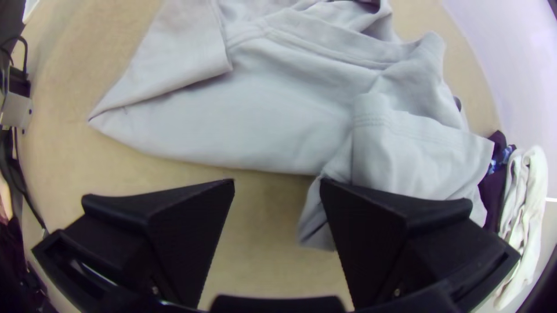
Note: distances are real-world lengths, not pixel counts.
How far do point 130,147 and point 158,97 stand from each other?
50 mm

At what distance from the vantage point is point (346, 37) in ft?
0.44

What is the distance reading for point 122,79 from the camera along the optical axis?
13.1 centimetres

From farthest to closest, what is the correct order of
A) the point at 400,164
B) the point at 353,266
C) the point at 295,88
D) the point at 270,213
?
the point at 270,213 > the point at 295,88 > the point at 400,164 > the point at 353,266

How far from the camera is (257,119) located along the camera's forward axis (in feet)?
0.40

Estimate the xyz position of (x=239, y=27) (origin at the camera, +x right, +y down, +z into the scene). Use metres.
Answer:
(-0.031, -0.084, 0.140)

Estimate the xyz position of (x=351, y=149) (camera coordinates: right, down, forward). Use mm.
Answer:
(38, 9, 101)

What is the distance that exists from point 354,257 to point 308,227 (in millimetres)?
47

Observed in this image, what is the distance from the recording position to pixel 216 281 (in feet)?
0.45

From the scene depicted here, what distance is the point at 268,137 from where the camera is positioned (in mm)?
120

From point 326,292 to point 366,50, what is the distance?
231mm

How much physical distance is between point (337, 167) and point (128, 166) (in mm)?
163

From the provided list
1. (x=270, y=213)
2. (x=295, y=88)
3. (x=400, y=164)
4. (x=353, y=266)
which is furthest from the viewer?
(x=270, y=213)

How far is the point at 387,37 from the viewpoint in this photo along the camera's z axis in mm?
145

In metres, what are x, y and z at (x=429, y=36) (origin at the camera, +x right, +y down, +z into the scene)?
(0.112, -0.072, 0.104)

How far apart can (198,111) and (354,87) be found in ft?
0.35

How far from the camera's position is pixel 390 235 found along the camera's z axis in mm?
46

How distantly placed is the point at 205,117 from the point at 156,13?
12.1cm

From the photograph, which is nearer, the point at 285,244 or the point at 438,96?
the point at 438,96

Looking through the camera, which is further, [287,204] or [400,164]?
[287,204]

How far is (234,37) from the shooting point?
13.7 cm

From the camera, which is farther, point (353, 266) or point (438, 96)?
point (438, 96)

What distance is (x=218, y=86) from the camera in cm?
13.6
